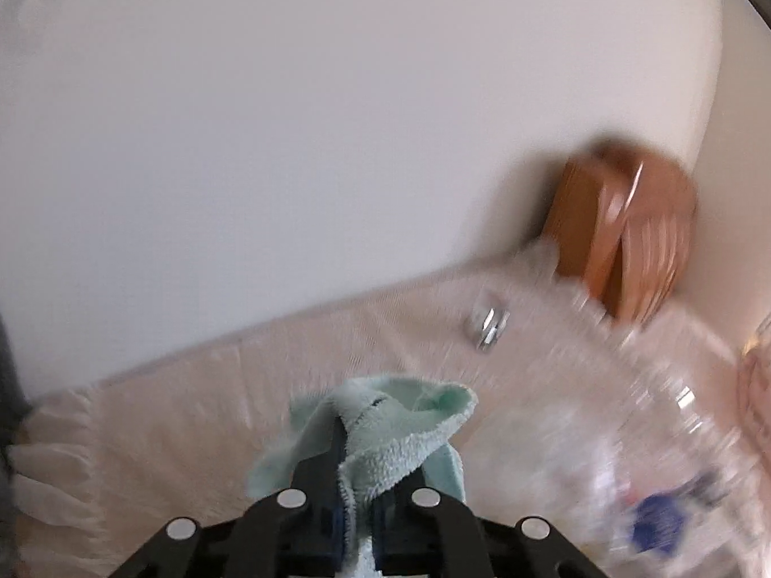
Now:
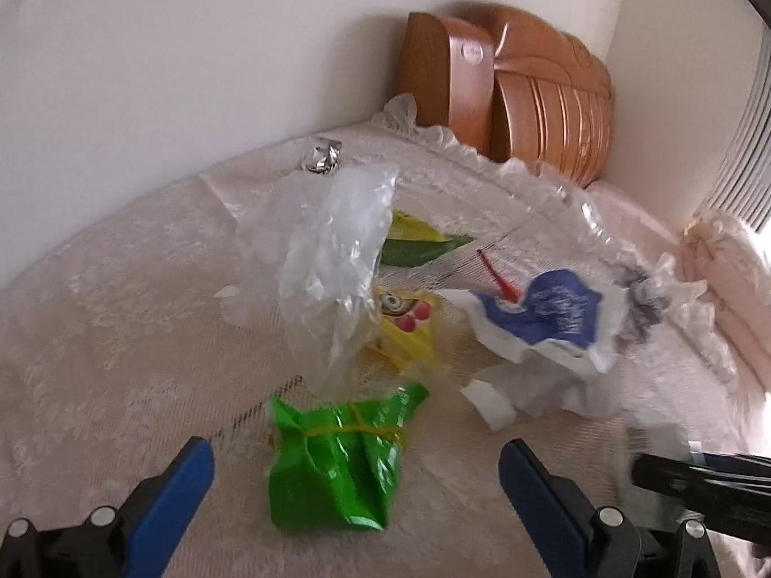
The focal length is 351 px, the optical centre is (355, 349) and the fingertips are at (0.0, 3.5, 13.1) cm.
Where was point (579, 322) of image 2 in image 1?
[670, 538]
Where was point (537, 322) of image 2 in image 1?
[640, 532]
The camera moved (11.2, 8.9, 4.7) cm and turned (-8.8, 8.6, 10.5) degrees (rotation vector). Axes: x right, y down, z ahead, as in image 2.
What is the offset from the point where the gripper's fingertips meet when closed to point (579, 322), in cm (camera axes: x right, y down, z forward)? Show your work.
Same point in image 1: (670, 538)
Lens distortion: too large to triangulate
Depth ≈ 15.8 cm
Right of the camera ≈ 11.9 cm
Down from the camera ≈ -1.4 cm
Offset = (right, down, depth) - fingertips = (11.9, -1.4, 15.8) - (0.0, 3.5, 13.1) = (11.9, -4.9, 2.7) cm
Between the fingers? no
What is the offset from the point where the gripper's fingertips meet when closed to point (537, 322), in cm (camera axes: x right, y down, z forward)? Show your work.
Same point in image 1: (640, 532)
Lens distortion: too large to triangulate
Depth ≈ 17.6 cm
Right of the camera ≈ 10.1 cm
Down from the camera ≈ -1.5 cm
Offset = (right, down, depth) - fingertips = (10.1, -1.5, 17.6) - (0.0, 3.5, 13.1) = (10.1, -5.0, 4.5) cm
Between the fingers? no
